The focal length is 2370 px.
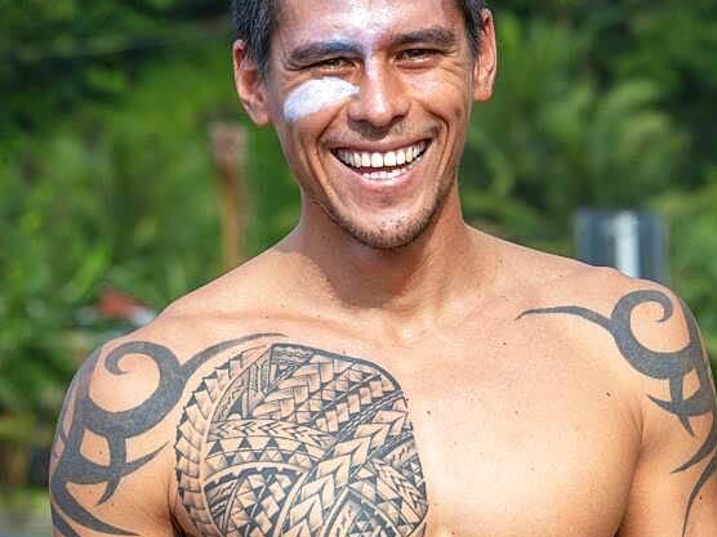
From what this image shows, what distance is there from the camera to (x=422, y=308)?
388 centimetres

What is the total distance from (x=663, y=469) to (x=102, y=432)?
891 millimetres

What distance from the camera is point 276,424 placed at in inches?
147

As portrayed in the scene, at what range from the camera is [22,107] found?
2401 inches

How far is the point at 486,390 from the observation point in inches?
149

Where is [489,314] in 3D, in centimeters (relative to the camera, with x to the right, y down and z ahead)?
(22, 8, 391)

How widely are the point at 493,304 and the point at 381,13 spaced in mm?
549

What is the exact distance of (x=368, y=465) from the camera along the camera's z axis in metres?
3.68

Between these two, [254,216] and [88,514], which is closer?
[88,514]

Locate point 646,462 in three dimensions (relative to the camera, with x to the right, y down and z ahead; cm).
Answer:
(46, 31, 377)

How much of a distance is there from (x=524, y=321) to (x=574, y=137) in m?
42.3

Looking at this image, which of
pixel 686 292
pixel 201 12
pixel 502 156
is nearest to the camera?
pixel 686 292

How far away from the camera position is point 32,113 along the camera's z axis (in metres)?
61.0

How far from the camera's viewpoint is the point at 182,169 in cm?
5122

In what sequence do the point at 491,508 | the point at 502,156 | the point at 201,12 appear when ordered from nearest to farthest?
1. the point at 491,508
2. the point at 502,156
3. the point at 201,12

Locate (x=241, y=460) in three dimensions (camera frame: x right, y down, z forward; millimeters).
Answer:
(-181, 298, 3679)

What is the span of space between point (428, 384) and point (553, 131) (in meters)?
42.8

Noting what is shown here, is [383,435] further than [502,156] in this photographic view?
No

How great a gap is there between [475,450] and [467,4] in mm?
703

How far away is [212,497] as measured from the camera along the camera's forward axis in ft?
12.0

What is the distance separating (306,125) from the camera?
3.69 meters

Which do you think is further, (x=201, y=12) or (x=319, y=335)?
(x=201, y=12)

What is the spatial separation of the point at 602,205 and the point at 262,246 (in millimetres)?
6851
